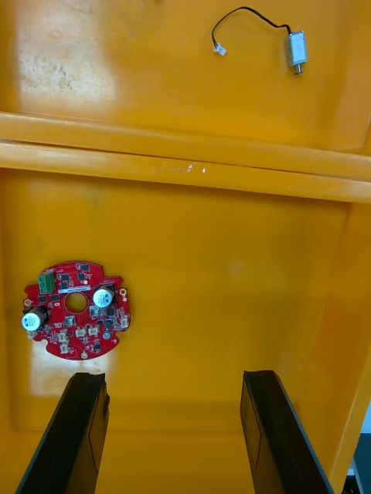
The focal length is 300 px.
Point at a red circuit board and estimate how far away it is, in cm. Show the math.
Pixel: (63, 333)
Endpoints: (69, 261), (84, 359)
Apparent size = sqrt((84 - 69)**2 + (359 - 261)**2) = 99 px
Real size ~ 9.0 cm
Depth = focal length * real size / apparent size = 300 * 9.0 / 99 = 27.3 cm
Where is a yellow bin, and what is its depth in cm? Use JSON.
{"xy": [235, 213], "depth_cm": 26.4}
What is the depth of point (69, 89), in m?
0.228
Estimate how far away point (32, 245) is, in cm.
25.8
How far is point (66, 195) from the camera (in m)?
0.249
